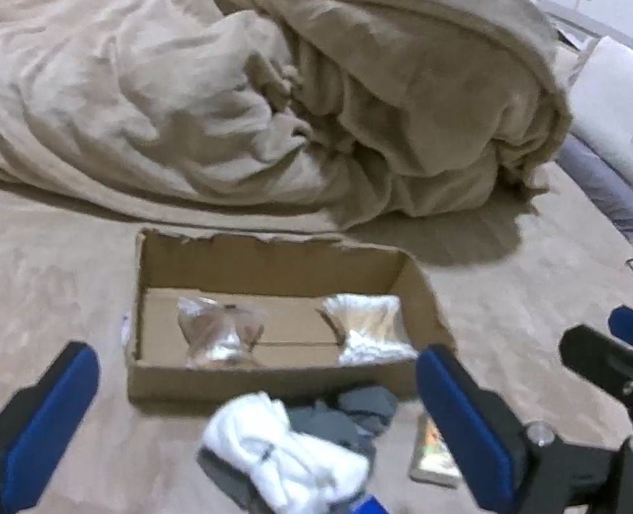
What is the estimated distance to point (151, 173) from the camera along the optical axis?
390mm

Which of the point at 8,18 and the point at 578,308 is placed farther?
the point at 578,308

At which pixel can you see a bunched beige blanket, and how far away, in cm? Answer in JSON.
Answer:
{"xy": [190, 89], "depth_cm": 35.4}

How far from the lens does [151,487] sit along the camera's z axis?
223 mm

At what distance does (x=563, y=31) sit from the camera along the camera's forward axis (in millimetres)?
1400

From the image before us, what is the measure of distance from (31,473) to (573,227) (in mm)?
959

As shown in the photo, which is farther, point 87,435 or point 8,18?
point 8,18

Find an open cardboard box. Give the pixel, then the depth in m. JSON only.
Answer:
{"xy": [151, 385], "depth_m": 0.245}

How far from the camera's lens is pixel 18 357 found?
0.248 m

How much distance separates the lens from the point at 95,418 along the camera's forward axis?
0.241 meters

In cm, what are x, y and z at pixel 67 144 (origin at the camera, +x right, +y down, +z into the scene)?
(-26.1, -11.9, 35.8)

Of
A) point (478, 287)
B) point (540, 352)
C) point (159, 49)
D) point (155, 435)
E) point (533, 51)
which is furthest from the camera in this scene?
point (478, 287)

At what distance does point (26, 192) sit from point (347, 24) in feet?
1.329

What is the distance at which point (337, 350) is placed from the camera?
36.2cm

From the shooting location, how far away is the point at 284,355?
0.343 m

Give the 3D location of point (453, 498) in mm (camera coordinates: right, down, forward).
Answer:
(122, 200, 282)

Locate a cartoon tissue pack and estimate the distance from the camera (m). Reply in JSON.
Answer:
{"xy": [432, 455], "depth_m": 0.286}

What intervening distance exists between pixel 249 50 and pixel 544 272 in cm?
54.5

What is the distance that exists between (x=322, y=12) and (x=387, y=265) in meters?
0.264

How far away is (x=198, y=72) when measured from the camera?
357 mm
